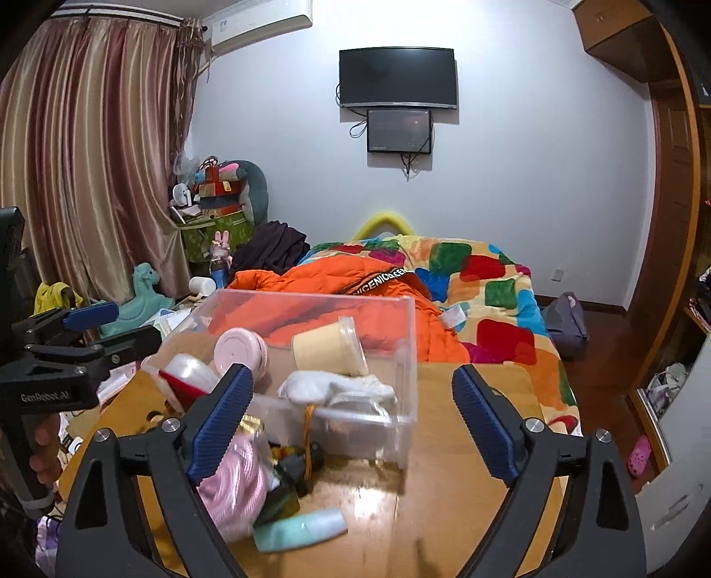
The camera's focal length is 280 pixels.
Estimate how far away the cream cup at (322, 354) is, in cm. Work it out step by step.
Real span ~ 6.7 cm
Endpoints: (295, 363), (360, 343)
Span in the image = sqrt((360 - 295)**2 + (363 - 343)**2) = 68 px
Distance from the camera = focal length * real span / span in the image = 280 * 6.7 / 68 = 27.6 cm
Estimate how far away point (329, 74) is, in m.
1.394
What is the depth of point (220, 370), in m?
0.258
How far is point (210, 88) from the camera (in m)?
1.554
